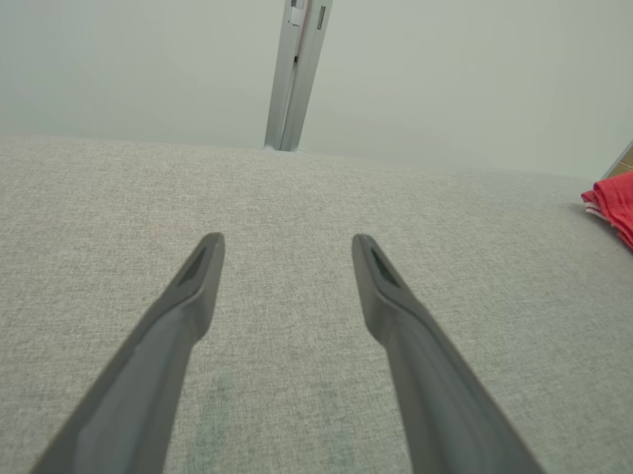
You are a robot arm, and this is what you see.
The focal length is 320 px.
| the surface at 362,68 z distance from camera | 61.3 cm |
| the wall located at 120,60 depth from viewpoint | 48.3 cm |
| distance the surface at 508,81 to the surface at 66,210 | 85.1 cm |
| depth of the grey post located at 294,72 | 58.7 cm |
